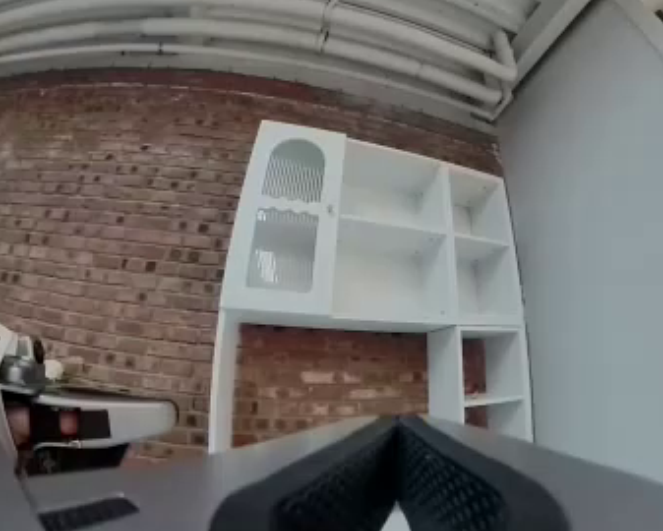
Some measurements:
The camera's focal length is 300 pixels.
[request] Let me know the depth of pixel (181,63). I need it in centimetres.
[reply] Around 142.0 centimetres
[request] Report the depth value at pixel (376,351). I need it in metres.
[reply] Around 1.123 metres
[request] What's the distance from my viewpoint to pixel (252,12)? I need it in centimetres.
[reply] Around 119.1 centimetres
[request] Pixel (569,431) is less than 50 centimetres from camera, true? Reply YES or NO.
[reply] NO
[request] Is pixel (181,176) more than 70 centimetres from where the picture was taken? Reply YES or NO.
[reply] YES
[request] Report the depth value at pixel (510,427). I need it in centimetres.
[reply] Around 86.2 centimetres
